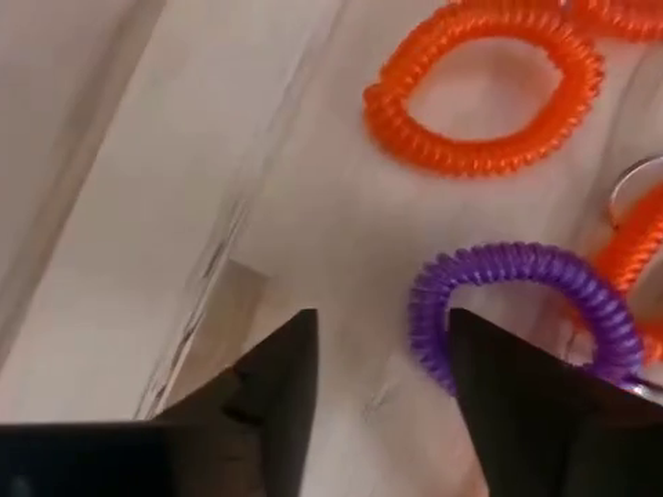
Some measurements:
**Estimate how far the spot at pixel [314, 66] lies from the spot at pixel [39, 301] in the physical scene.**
9.8 cm.

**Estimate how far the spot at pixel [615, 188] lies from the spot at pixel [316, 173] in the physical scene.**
7.9 cm.

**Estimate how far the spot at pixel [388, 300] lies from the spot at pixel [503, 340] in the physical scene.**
4.0 cm.

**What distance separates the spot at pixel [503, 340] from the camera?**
8.3 cm.

